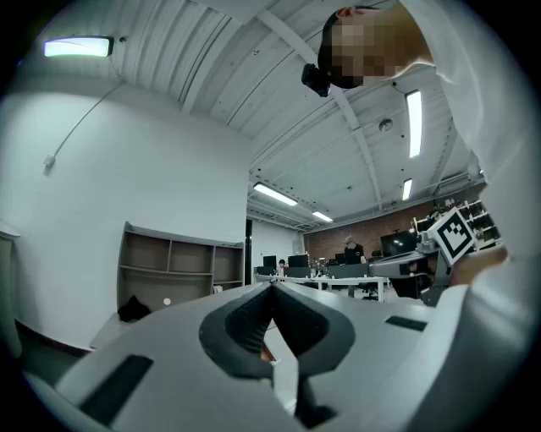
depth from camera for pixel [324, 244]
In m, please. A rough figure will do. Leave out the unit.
5.6

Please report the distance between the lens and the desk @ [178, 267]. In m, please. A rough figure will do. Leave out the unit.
0.8

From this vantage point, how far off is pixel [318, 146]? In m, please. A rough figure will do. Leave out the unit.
2.0

